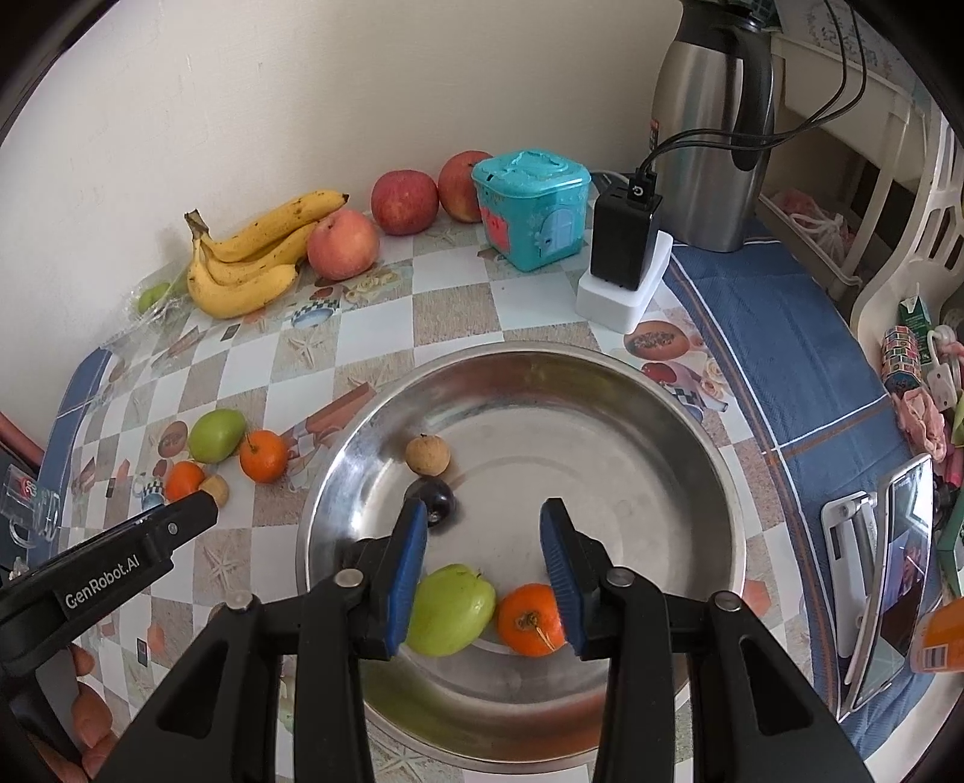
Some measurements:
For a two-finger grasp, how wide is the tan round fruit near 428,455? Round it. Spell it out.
Three centimetres
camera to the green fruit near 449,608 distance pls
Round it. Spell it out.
Fifteen centimetres
